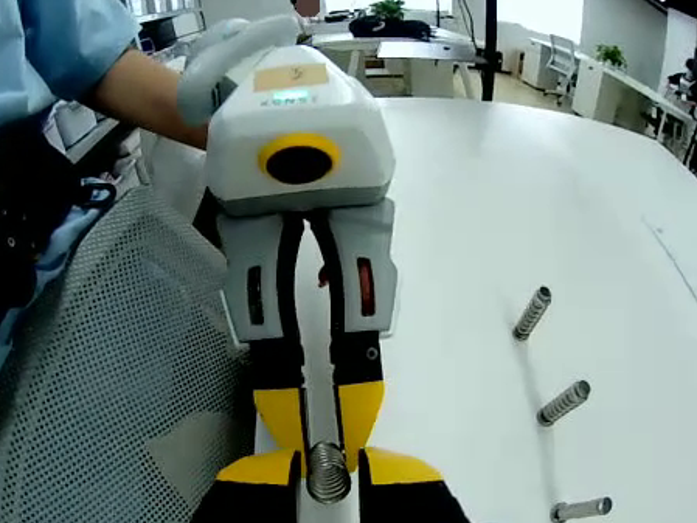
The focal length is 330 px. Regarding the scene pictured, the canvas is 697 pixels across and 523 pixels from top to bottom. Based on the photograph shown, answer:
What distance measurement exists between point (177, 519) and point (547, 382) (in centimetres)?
30.3

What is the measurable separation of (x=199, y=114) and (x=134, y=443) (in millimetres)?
207

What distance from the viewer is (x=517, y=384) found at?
8.81 inches

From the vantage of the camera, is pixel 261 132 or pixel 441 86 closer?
pixel 261 132

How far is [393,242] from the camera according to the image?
34.2cm

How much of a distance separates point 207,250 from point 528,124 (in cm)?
67.6

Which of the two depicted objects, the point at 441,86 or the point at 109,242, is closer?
the point at 109,242

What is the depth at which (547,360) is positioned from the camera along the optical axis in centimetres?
23.5

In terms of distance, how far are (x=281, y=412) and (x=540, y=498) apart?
0.650 ft

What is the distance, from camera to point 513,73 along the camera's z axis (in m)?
3.708

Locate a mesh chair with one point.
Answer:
(93, 426)

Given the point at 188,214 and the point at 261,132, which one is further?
the point at 188,214

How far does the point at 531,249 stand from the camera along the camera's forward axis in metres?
0.328

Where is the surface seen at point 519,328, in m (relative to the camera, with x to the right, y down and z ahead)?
(0.145, 0.053, 0.247)

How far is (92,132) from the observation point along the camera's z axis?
3.721 ft

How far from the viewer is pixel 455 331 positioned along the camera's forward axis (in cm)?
26.2

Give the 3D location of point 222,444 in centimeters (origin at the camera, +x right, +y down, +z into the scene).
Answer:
(-10.1, 14.6, 22.0)

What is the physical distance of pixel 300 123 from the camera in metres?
0.094
